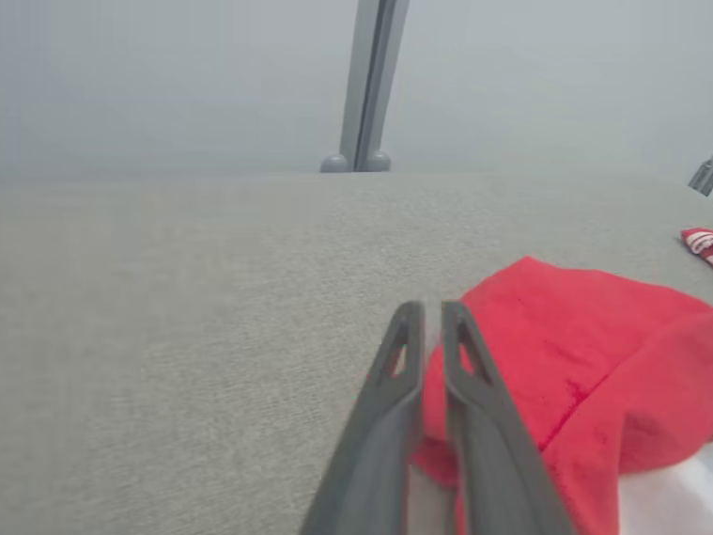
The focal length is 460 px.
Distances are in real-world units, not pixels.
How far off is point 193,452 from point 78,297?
112 millimetres

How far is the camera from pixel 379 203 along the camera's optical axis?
376 millimetres

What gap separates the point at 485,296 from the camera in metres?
0.190

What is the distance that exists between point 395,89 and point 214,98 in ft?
0.822

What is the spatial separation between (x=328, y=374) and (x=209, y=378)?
5.3 cm

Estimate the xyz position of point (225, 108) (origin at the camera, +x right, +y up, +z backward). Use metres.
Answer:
(-0.160, 0.197, -0.613)

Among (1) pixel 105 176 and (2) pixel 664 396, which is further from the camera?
(1) pixel 105 176

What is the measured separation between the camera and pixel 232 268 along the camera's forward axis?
28.4 cm

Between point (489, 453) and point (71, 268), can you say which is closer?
point (489, 453)

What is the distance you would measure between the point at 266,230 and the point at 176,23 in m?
0.348

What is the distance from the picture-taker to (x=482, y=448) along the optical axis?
0.066 metres

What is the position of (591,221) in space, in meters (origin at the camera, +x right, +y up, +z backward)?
(0.222, 0.045, -0.409)

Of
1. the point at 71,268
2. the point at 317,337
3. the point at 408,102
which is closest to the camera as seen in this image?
the point at 317,337

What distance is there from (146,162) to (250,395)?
0.490 m

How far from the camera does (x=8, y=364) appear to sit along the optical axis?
0.219m

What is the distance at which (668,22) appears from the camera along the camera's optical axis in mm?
744

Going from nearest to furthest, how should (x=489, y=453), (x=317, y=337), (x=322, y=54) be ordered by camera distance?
(x=489, y=453), (x=317, y=337), (x=322, y=54)

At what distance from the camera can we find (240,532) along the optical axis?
17.3cm

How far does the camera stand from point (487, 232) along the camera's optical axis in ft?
1.171

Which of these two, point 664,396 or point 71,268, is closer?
point 664,396

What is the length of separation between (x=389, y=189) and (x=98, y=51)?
0.357m

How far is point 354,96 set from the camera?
26.30 inches

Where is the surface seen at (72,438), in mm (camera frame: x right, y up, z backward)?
(-109, -67, -195)
